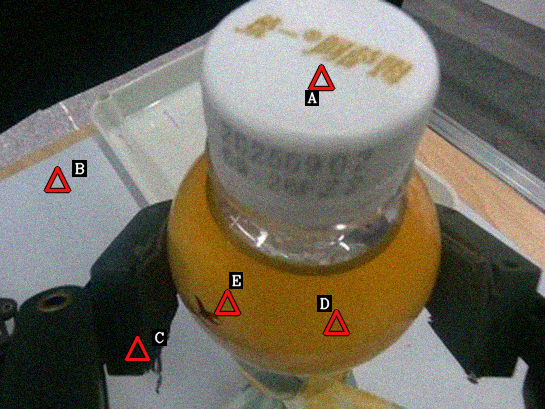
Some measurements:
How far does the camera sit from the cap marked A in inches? 2.0
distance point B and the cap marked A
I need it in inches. 15.6
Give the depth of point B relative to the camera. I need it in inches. 14.7
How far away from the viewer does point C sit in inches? 2.8
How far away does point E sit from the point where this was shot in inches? 2.8
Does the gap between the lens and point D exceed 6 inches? No.
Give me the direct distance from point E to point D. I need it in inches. 0.8
